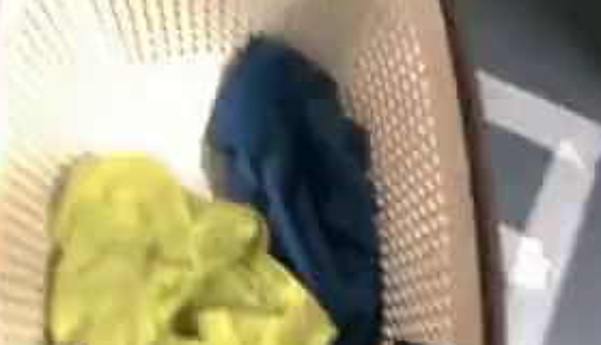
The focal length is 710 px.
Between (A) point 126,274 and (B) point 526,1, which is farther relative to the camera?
(B) point 526,1

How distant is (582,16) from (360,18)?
0.947 ft

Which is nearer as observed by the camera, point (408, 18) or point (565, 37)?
point (408, 18)

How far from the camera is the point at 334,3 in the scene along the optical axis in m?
0.58

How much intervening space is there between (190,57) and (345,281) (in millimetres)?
239

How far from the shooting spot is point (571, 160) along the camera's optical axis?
0.70 m

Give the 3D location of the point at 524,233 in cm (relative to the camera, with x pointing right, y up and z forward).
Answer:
(20.0, -5.6, 67.1)

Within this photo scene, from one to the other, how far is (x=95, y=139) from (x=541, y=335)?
16.68 inches

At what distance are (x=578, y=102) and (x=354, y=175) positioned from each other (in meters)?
0.26

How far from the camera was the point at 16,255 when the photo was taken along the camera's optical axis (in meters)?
0.48

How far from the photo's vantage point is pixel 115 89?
2.001 ft

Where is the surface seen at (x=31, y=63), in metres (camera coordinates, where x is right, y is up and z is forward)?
(-0.199, 0.080, 0.507)

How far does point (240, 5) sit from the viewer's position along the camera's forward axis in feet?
1.97

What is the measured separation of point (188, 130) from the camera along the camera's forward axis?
2.121 ft

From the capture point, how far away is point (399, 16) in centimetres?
53.2

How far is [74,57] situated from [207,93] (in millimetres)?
134

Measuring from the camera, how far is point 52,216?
53.4 cm

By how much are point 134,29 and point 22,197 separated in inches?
7.07

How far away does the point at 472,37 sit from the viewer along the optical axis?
2.376ft

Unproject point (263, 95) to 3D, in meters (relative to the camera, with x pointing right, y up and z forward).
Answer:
(-0.034, 0.066, 0.623)
